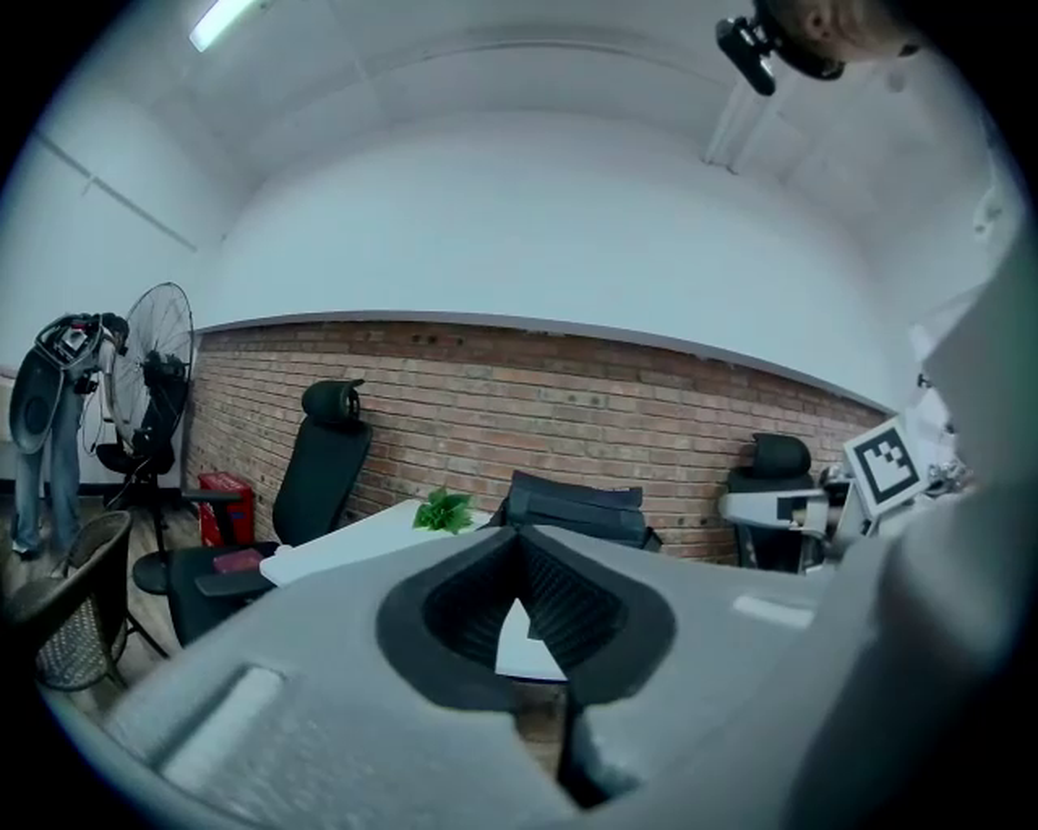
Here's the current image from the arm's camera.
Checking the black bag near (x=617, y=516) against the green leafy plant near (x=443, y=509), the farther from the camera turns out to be the green leafy plant.
